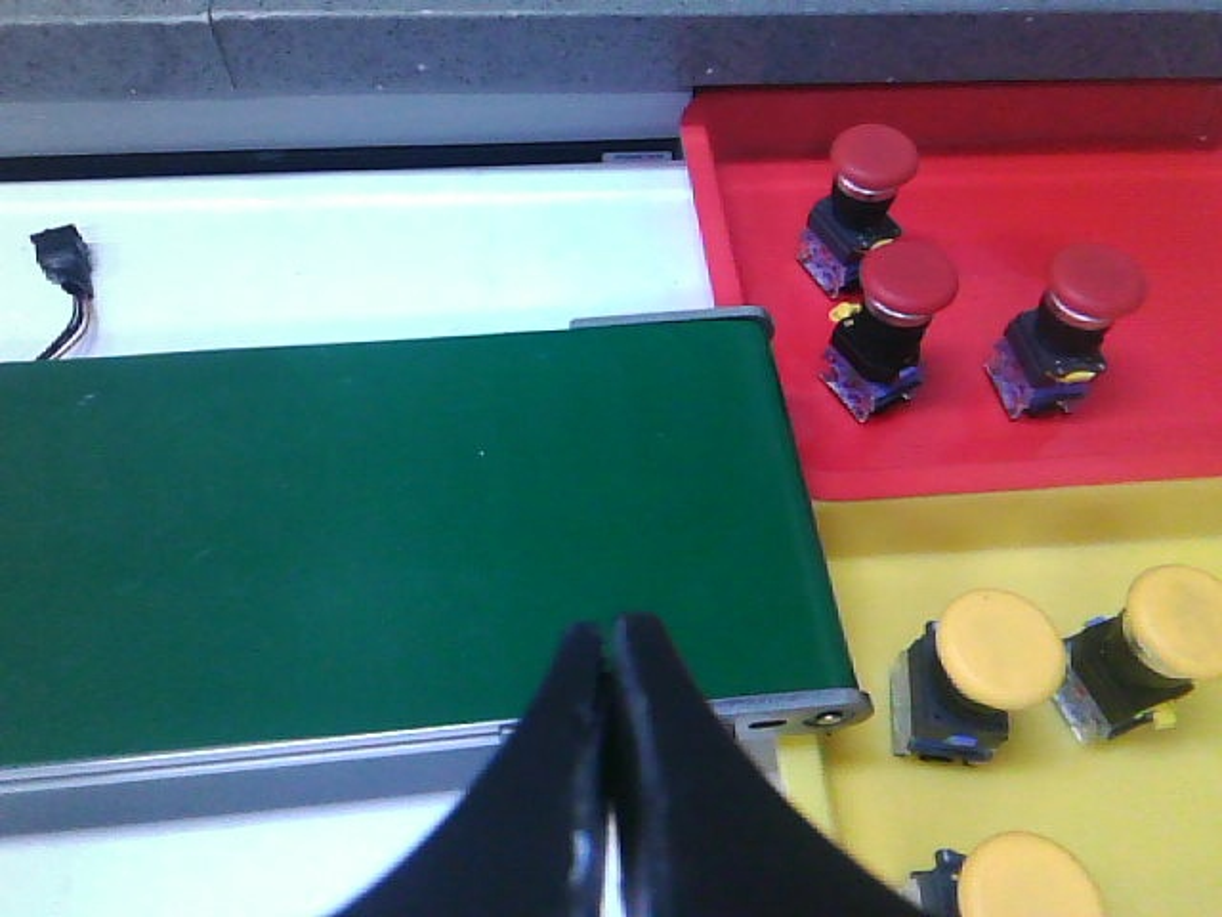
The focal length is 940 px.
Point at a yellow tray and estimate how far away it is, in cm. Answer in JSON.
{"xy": [1131, 803], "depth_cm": 33.2}
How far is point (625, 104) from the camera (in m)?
0.495
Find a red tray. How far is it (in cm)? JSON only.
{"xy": [1033, 167], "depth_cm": 52.2}
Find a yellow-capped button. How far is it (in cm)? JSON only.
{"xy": [999, 648], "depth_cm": 28.4}
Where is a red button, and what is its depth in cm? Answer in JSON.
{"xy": [875, 157], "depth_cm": 40.9}
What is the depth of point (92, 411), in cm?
33.3
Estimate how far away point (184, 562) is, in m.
0.303
